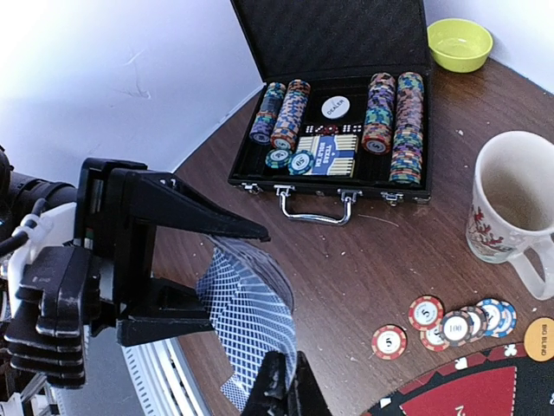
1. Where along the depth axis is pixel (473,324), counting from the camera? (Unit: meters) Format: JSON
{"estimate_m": 0.249}
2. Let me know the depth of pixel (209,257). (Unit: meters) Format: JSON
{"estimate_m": 0.454}
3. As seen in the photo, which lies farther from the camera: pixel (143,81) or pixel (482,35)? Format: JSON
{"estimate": "pixel (143,81)"}
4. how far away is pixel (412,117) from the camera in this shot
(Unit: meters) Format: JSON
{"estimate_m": 0.343}
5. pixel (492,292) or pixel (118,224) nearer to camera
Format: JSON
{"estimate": "pixel (118,224)"}
